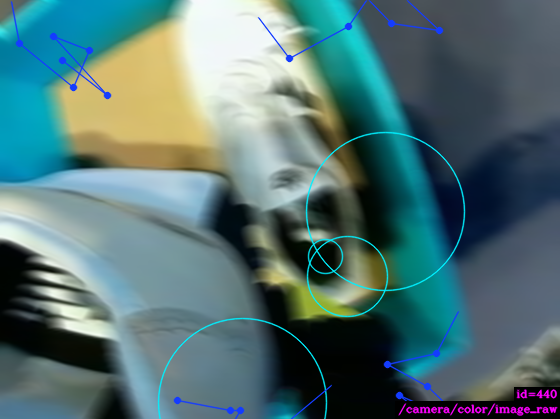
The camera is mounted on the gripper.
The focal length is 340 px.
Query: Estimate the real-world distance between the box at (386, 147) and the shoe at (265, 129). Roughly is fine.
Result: 3 inches
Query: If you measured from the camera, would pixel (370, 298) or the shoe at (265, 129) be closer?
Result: the shoe at (265, 129)
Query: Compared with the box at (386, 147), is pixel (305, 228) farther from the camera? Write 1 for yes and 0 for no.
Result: 1
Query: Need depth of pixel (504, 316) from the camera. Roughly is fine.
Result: 15 inches
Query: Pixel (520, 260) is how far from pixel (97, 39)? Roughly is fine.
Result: 22 inches
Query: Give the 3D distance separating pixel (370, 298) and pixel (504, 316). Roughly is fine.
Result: 8 inches
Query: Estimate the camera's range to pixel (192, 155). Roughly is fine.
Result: 13 inches
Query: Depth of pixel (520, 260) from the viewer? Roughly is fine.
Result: 14 inches
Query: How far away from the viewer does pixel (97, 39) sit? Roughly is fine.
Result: 10 inches
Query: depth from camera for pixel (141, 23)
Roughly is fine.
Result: 11 inches
